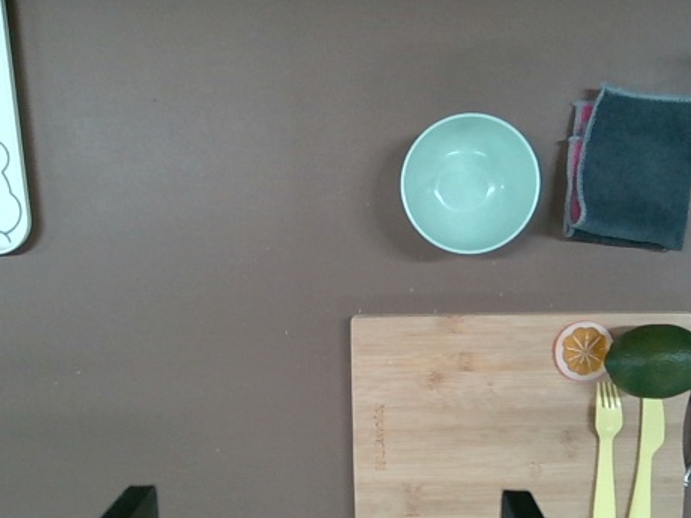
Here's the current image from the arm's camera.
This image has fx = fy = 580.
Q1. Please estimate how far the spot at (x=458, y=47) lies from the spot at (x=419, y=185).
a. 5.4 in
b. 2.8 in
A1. a. 5.4 in

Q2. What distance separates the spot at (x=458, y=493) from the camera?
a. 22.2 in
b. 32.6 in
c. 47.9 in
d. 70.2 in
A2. a. 22.2 in

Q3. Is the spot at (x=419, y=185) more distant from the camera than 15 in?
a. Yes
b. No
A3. a. Yes

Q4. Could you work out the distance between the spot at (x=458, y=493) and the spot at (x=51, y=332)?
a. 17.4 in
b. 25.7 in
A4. a. 17.4 in

